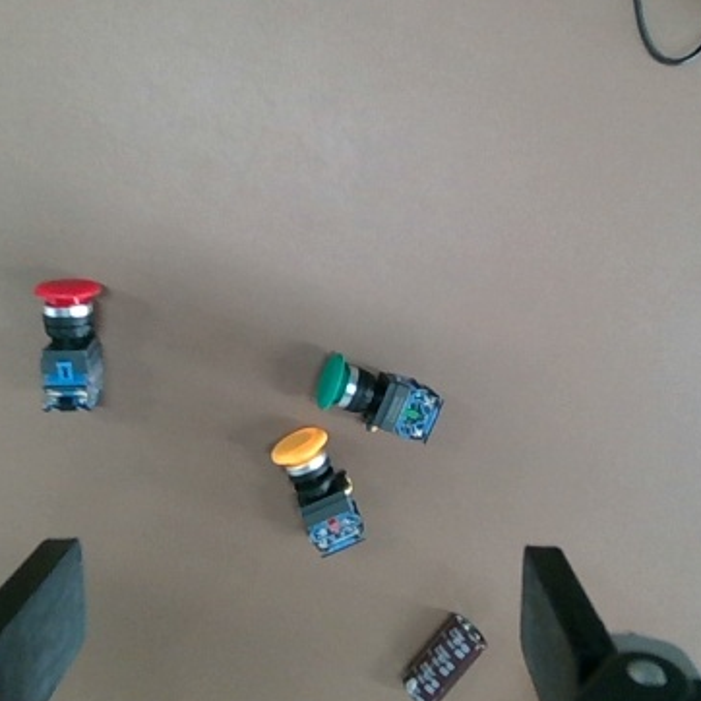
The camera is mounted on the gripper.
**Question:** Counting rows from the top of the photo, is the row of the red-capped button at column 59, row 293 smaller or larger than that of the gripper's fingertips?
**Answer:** smaller

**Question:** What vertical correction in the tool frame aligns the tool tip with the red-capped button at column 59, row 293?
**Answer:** 2.6 cm up

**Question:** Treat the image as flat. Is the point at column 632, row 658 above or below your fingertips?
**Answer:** below

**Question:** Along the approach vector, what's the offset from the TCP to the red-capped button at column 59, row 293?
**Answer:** ~29.0 cm

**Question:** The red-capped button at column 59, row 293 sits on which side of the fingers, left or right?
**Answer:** left

